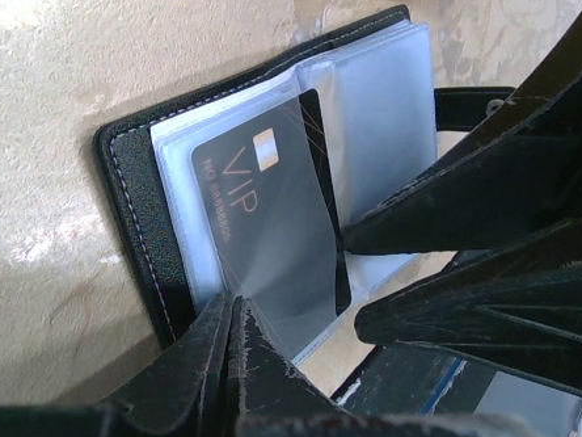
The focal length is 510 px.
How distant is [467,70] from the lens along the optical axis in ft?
0.940

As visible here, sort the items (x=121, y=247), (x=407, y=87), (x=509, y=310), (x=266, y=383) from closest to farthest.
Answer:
(x=266, y=383) → (x=121, y=247) → (x=509, y=310) → (x=407, y=87)

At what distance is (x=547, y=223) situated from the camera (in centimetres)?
19.2

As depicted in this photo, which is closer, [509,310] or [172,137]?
[172,137]

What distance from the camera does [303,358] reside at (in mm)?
188

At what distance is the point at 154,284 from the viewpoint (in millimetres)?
131

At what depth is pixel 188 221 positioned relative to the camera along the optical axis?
5.26 inches

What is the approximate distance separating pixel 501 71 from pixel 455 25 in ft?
0.257

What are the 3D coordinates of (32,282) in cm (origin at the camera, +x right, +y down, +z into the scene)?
(-5.7, 1.4, 10.9)

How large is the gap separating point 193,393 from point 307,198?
0.318 ft

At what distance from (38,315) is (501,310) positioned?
0.407 feet

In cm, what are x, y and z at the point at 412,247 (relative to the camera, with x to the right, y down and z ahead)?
(4.5, 1.1, 19.3)

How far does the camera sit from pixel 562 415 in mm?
581

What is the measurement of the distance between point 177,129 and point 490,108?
0.143 metres

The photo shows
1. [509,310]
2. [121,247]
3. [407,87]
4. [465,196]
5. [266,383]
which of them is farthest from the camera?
[407,87]

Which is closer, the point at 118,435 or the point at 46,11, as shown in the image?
the point at 118,435

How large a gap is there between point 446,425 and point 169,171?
10.4cm

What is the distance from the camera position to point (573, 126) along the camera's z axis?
163 mm

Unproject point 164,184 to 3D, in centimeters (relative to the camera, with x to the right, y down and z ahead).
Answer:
(-3.2, -0.9, 12.7)

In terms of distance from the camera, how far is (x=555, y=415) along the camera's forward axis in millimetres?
549

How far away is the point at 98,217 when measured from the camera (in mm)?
121

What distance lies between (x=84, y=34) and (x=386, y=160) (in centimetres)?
12.2
